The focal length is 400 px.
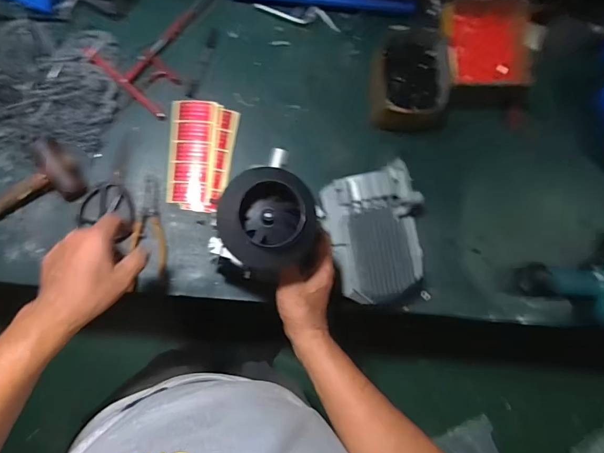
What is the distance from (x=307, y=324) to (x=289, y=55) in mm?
538

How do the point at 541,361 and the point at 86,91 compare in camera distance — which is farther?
the point at 541,361

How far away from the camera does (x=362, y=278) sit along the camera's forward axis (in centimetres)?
64.1

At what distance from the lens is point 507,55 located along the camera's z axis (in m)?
0.779

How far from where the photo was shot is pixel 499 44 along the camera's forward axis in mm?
774

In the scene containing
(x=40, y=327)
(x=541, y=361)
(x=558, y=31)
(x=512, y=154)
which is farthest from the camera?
(x=541, y=361)

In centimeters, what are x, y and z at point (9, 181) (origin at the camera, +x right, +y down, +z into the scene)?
(-53.1, -8.1, 66.1)

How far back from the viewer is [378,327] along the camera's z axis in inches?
60.38

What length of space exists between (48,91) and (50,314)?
491mm

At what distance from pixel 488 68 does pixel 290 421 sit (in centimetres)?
71.4

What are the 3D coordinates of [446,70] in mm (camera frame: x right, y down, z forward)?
(237, -262, 735)

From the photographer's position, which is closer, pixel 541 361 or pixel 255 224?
pixel 255 224

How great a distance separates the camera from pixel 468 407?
4.871 ft

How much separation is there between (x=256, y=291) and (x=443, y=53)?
52.2cm

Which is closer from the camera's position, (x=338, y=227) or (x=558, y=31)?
(x=338, y=227)

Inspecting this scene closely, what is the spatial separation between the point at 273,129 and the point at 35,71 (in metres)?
0.433

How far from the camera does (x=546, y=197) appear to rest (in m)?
0.917

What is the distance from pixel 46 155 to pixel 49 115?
79mm

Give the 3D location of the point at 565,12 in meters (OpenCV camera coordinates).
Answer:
(0.498, -0.409, 0.875)

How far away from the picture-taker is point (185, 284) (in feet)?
2.280

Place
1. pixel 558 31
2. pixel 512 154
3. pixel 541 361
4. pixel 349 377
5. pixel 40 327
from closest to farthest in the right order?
pixel 40 327 < pixel 349 377 < pixel 512 154 < pixel 558 31 < pixel 541 361

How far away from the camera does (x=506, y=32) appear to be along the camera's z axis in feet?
2.509

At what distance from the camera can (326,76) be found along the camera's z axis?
792 mm
